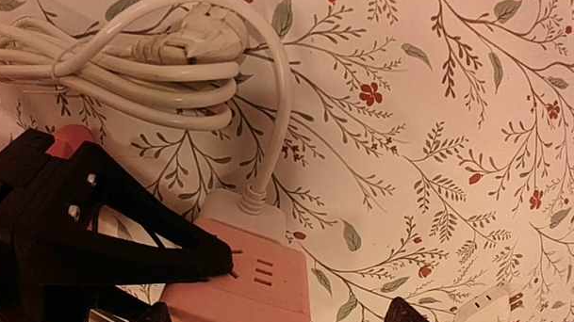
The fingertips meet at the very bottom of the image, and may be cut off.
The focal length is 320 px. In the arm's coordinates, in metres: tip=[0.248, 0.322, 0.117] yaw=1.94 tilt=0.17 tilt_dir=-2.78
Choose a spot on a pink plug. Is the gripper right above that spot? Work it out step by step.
Pink plug: at (256, 305)
Spot straight below the gripper: (275, 204)
Gap right in the picture ≈ -0.008 m
Gap up in the picture ≈ -0.009 m
Picture right, in the arm's axes = (cos(yaw), sin(yaw)) = (cos(1.94), sin(1.94)) = (-0.361, 0.933)
Picture up, in the arm's axes = (-sin(yaw), cos(yaw)) = (-0.933, -0.361)
Move = gap right × picture right + gap up × picture up = -0.008 × (-0.361, 0.933) + (-0.009) × (-0.933, -0.361) = (0.011, -0.004) m
Goal = tip + move = (0.248, 0.322) + (0.011, -0.004) = (0.259, 0.318) m
Distance to move = √(0.011² + (-0.004)²) = 0.012 m
Lined up (within 0.02 m)? 0.012 < 0.02, so yes
